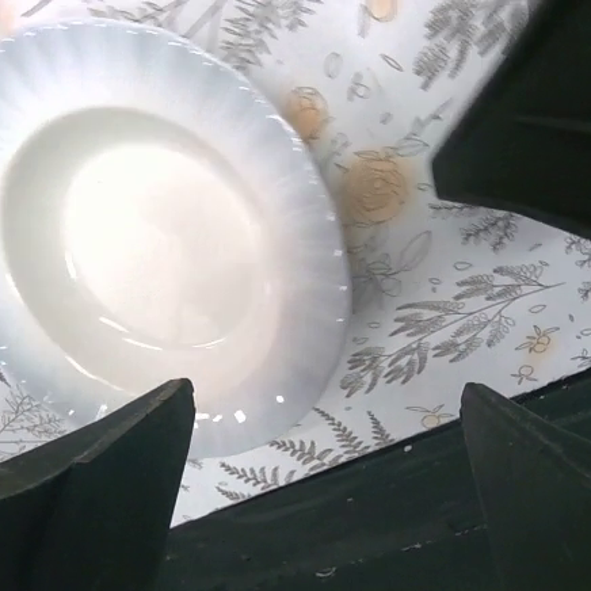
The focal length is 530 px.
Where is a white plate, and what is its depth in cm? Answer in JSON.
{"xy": [138, 233], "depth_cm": 24.4}
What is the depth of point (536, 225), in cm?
20.8
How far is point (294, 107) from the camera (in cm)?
20.6
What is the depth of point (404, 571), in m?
0.312
